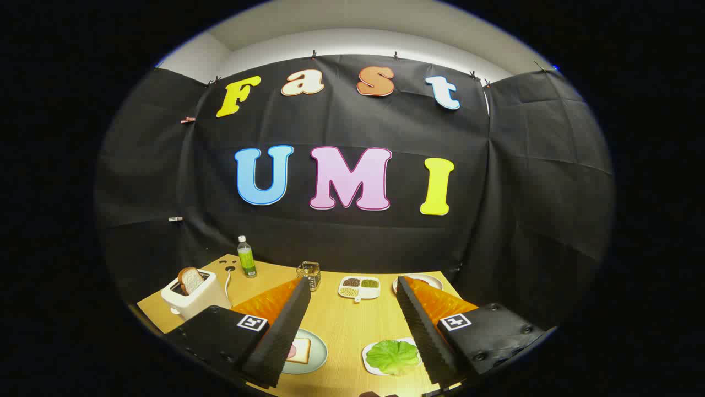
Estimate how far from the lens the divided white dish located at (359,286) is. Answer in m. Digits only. 0.645
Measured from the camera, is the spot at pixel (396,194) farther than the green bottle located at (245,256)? yes
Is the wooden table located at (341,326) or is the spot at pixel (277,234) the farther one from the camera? spot at pixel (277,234)
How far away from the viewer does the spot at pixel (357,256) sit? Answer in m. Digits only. 0.843
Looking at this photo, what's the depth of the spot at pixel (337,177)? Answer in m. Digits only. 0.777
